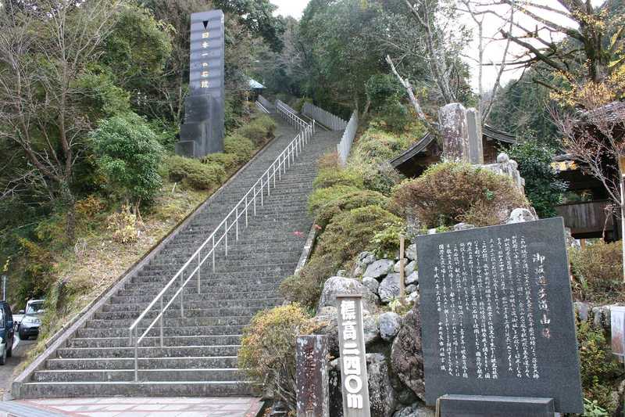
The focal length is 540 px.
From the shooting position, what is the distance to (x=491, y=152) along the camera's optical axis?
15633 mm

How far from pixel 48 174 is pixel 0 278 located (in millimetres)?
12354

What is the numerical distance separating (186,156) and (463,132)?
12.6m

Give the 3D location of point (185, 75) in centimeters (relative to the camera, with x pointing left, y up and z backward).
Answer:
(604, 631, -2548)

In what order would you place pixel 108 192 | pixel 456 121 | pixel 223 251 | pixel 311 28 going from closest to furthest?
pixel 456 121
pixel 223 251
pixel 108 192
pixel 311 28

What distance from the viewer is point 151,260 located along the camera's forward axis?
532 inches

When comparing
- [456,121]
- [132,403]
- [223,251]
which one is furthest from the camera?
[223,251]

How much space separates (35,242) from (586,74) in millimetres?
18031

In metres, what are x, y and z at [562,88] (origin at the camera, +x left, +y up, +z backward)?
(-9.13, 4.40, -19.61)

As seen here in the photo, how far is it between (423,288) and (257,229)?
9171 mm

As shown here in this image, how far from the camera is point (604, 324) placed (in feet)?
19.2

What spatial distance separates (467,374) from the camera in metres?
5.43

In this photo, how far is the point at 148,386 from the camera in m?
8.30

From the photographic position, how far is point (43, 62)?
605 inches

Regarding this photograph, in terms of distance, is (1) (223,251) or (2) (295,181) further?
(2) (295,181)

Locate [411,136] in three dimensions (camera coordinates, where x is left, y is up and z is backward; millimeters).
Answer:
(-4033, 2933, -21875)

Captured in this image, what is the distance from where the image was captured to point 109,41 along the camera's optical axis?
1948 centimetres

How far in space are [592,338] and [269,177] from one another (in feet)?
43.1

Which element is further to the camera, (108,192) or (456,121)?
(108,192)

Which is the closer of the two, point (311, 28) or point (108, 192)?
point (108, 192)

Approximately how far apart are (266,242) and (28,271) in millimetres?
7826

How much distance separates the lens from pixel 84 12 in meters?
16.1

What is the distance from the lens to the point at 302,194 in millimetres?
16891
